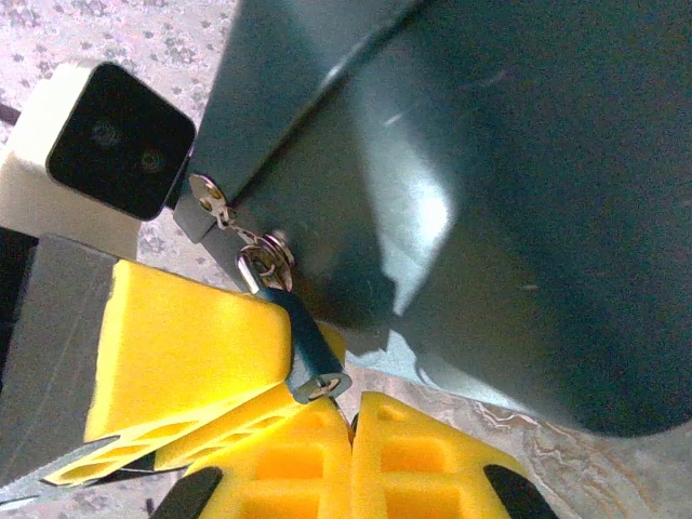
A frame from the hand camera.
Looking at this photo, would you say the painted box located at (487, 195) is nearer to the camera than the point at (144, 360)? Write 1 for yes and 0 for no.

1

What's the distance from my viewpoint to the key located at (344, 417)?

8.1 centimetres

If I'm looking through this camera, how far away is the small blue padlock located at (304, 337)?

8.9 centimetres

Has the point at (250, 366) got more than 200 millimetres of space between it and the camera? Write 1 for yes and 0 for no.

0

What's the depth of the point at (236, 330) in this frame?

8.4 centimetres

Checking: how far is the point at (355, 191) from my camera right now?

6.6 centimetres

